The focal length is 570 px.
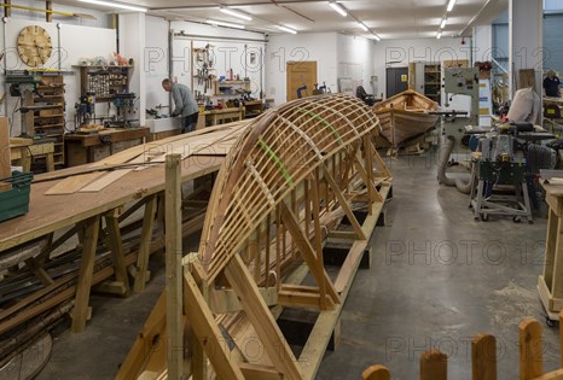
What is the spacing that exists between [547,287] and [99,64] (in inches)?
330

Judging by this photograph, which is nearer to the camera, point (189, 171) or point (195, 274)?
point (195, 274)

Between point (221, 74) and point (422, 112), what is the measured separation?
5931 mm

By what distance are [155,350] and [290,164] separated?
1.45m

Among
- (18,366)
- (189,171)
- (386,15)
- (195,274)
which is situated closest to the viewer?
(195,274)

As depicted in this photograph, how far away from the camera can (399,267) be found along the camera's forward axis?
5.20 meters

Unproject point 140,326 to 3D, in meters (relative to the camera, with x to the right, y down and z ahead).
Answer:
(-0.97, 0.94, 3.91)

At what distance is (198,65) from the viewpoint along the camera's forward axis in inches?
538

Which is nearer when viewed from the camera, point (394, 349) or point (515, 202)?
point (394, 349)

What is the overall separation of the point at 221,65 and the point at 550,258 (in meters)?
11.9

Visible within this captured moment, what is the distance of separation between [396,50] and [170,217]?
22.1 meters

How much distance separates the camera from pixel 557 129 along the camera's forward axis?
9.90m

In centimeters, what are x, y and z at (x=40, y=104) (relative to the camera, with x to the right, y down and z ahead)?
(-376, -134, 885)

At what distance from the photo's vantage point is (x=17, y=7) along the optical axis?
28.7 feet

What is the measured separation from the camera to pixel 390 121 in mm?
11131

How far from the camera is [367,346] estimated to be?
3.62 metres

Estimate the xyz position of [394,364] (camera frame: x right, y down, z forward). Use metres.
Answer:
(0.66, 1.03, 3.38)

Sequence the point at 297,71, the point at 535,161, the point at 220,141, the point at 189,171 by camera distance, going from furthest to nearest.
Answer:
the point at 297,71 > the point at 535,161 > the point at 220,141 > the point at 189,171

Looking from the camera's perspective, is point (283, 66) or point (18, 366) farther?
point (283, 66)

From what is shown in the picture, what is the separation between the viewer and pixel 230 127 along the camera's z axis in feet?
23.4

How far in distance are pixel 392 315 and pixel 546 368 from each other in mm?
1089

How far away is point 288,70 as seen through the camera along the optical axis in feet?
58.5

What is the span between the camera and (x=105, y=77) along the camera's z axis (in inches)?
414
